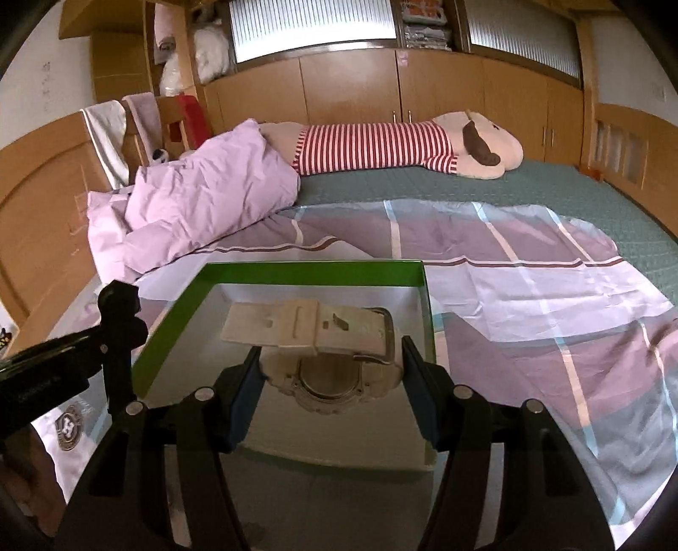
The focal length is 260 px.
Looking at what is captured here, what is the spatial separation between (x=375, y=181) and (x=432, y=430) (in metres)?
0.715

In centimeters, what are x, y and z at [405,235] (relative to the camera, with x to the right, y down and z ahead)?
(12.5, -7.3, 44.8)

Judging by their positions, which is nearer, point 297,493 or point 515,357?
point 297,493

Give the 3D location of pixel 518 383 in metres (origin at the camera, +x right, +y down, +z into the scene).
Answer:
(0.185, 0.108, 0.199)

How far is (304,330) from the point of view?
9.0 centimetres

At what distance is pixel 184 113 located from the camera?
0.760m

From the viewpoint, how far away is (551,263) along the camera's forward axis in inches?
12.97

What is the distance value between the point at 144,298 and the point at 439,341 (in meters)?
0.494

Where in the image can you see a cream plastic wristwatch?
(331, 352)

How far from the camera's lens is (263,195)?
0.538 m

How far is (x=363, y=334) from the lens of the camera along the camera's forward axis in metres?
0.093

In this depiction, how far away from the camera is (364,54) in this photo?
0.742 metres

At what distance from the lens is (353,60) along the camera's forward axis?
2.503 feet

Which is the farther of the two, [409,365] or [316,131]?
[316,131]

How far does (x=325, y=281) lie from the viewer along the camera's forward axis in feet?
0.988

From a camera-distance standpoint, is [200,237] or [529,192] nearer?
[200,237]

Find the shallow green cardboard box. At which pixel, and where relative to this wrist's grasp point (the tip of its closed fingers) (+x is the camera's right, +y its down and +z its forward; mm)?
(312,268), offset (-27, -45, 165)

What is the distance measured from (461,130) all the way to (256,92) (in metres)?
0.817

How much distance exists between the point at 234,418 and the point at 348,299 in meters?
0.236
